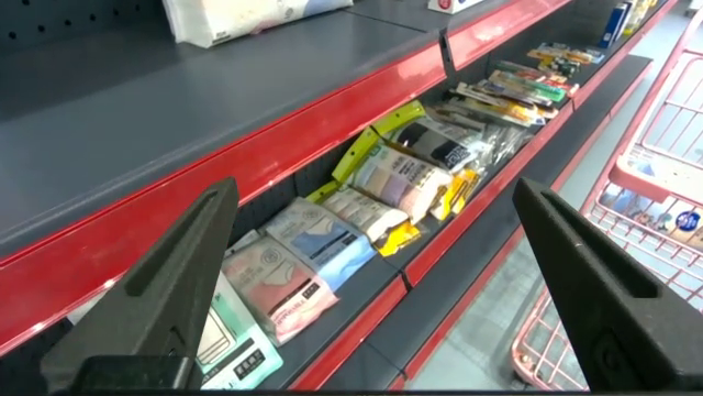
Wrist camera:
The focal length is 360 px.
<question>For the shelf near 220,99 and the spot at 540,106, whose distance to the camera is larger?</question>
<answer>The spot at 540,106</answer>
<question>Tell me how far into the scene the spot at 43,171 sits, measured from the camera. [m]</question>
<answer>About 0.220 m</answer>
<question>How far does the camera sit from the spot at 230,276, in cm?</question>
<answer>About 63.7 cm</answer>
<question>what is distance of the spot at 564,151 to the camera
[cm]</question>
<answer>About 155.6 cm</answer>
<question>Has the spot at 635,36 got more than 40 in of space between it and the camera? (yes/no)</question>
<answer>Yes</answer>
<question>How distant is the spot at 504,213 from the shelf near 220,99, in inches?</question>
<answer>About 47.3 in</answer>
